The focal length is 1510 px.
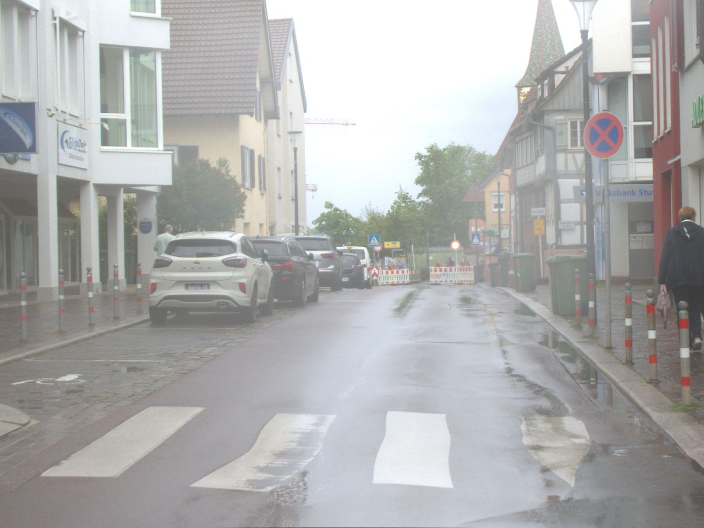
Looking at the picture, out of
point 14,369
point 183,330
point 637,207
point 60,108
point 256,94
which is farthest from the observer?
point 256,94

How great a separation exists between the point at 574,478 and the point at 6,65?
23.7 metres

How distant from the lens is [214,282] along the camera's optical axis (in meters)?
24.5

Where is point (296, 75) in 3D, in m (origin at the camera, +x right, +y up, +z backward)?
(-2.59, 8.77, -70.63)

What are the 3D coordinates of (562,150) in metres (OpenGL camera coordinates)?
(8.11, 4.34, -58.23)

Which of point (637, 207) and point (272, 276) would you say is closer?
point (272, 276)

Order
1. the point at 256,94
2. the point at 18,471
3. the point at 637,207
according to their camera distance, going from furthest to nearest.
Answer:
the point at 256,94, the point at 637,207, the point at 18,471

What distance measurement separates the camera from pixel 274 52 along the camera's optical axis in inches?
2442

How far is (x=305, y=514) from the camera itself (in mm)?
8259

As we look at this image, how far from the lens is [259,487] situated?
914cm

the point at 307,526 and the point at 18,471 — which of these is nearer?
the point at 307,526

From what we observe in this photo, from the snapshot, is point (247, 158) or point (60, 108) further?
point (247, 158)

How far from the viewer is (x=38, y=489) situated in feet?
29.5

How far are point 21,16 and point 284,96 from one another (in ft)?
103

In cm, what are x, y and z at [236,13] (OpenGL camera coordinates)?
(-454, 978, -5925)

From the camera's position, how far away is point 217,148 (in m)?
56.0

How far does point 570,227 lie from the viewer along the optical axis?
191 ft

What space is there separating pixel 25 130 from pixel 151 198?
56.4 ft

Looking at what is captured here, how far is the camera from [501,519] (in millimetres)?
8275

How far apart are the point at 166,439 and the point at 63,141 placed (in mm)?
24088

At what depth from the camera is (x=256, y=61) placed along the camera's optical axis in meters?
56.9

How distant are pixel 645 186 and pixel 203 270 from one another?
69.1ft

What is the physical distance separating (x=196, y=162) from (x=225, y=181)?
1.31 meters
